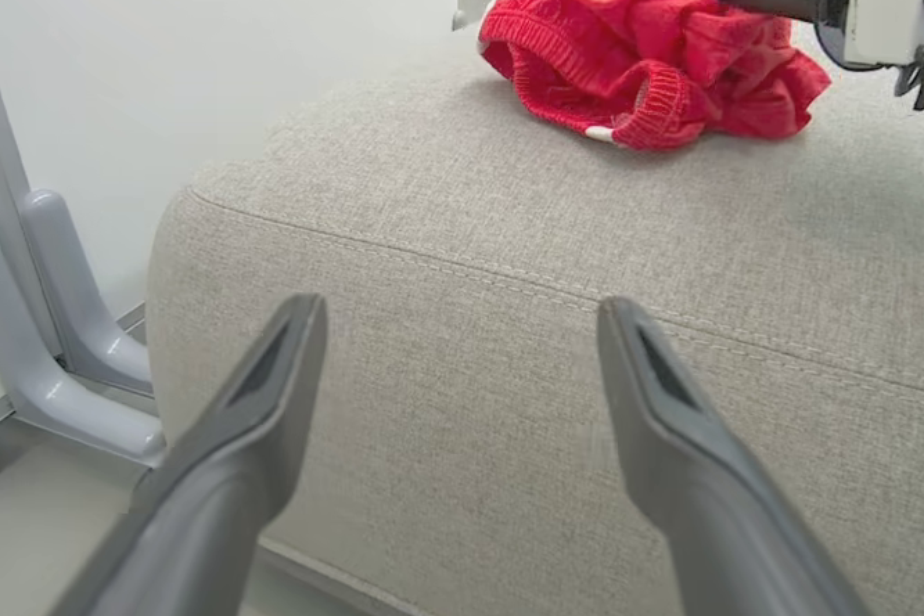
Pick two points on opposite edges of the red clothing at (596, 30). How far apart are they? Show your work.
Actual size ≈ 15.6 cm
Endpoints: (479, 34), (788, 26)
Apparent size = √((788 - 479)² + (34 - 26)²) = 309 px
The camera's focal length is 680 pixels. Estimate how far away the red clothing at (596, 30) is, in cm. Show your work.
Depth = focal length · actual size / apparent size = 680 · 15.6 / 309 = 34.3 cm
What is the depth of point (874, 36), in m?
0.234
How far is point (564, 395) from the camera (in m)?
0.278
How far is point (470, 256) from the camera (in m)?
0.305
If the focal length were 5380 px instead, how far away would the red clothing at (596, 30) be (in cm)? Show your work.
Depth = focal length · actual size / apparent size = 5380 · 15.6 / 309 = 271.6 cm
